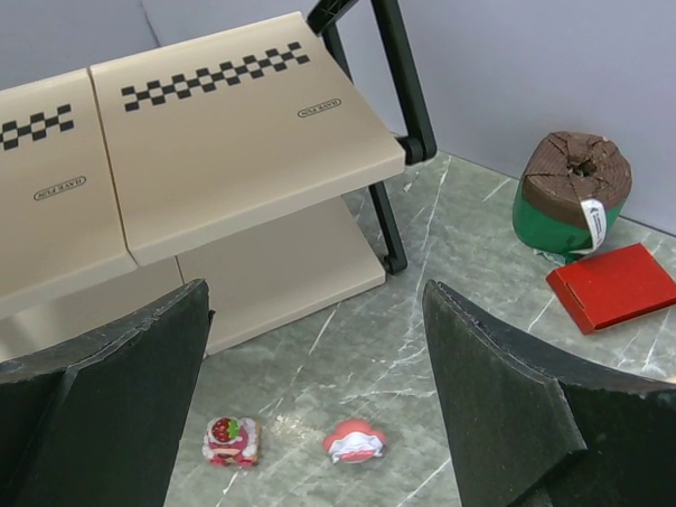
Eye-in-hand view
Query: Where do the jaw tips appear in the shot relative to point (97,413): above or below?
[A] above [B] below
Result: A
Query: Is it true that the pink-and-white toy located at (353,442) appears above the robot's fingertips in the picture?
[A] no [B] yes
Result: A
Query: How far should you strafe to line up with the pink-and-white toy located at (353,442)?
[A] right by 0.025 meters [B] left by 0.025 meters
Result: A
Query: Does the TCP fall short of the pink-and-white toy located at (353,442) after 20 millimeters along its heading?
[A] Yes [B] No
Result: A
